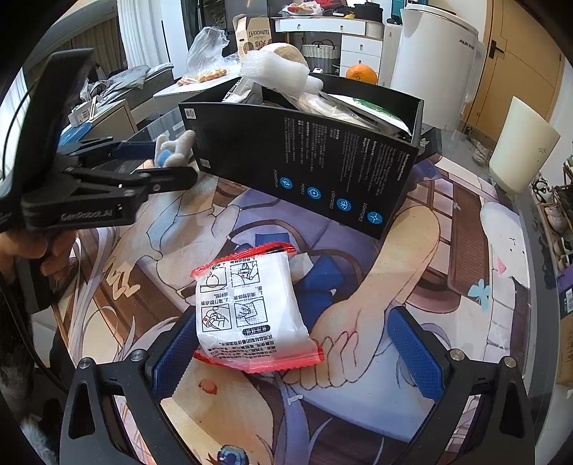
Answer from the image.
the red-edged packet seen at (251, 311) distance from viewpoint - 0.09 m.
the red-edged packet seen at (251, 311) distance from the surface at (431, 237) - 0.14 m.
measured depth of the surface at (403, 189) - 0.11 m.
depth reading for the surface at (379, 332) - 0.11 m.
